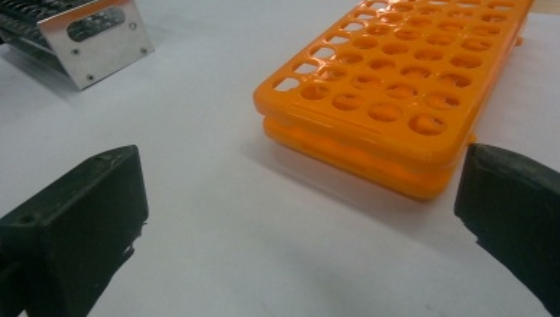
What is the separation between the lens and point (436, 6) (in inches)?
9.99

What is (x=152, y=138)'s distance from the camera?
265 mm

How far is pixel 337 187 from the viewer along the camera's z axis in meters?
0.201

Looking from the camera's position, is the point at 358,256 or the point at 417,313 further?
the point at 358,256

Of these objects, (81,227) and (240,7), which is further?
(240,7)

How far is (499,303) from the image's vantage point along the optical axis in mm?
142

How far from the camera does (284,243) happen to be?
17.8 cm

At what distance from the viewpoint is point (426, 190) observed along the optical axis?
0.556 ft

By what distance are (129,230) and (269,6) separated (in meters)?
0.430

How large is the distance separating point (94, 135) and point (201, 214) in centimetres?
15.3

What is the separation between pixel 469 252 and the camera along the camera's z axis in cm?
16.0

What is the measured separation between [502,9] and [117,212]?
29.0cm

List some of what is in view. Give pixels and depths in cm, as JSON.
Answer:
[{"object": "orange rack", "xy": [405, 77], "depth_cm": 19.0}]

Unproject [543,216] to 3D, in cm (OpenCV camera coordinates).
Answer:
(5.2, 1.1, 6.2)

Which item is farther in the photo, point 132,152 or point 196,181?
point 196,181

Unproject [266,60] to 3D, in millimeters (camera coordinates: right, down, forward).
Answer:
(-14, -104, 332)

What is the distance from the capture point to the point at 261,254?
17.6cm

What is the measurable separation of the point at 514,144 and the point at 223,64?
10.60 inches
